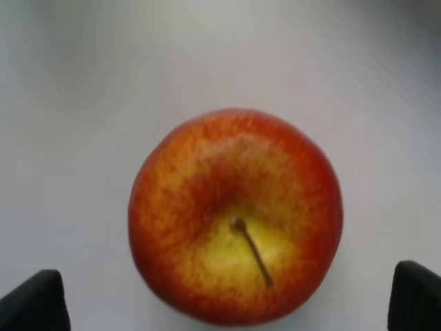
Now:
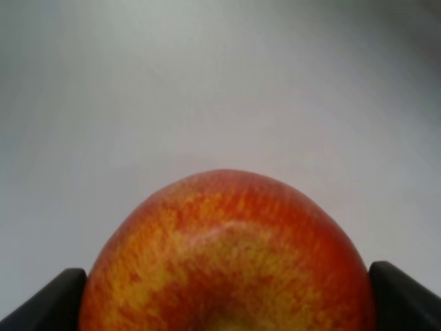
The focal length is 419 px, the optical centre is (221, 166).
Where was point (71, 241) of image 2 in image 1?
[111, 167]
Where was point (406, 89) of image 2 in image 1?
[382, 57]
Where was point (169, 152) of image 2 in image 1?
[193, 99]
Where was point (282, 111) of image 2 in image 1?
[283, 70]
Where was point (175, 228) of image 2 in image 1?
[202, 136]
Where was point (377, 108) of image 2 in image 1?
[359, 71]
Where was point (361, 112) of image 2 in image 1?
[346, 73]
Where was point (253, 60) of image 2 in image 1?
[263, 27]
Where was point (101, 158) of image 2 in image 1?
[139, 102]
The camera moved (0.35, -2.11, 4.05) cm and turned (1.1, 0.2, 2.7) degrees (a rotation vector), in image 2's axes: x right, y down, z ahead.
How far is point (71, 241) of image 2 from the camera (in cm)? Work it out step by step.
In image 1: (111, 167)
Lens distortion: small
With the camera's turn undone = (111, 167) rotated by (-1.1, -0.2, -2.7) degrees = (110, 180)
Shift in y = 180 - 241 = -61 px
Pixels from centre = 180 - 166 = 14 px
Depth = (focal length · move down - pixels from centre · move ahead) / shift = (419 · (-2.11) - 14 · 4.05) / (-61) = (-884.09 - 56.7) / (-61) = -940.79 / (-61) = 15.4 cm
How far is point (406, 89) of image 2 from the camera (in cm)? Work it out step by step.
In image 1: (382, 57)
Lens distortion: small
With the camera's turn undone = (382, 57) rotated by (-1.1, -0.2, -2.7) degrees = (374, 58)
Shift in x = 374 - 406 = -32 px
Pixels from centre = 374 - 221 = 153 px
Depth = (focal length · move right - pixels from centre · move ahead) / shift = (419 · 0.35 - 153 · 4.05) / (-32) = (146.65 - 619.65) / (-32) = -473 / (-32) = 14.8 cm
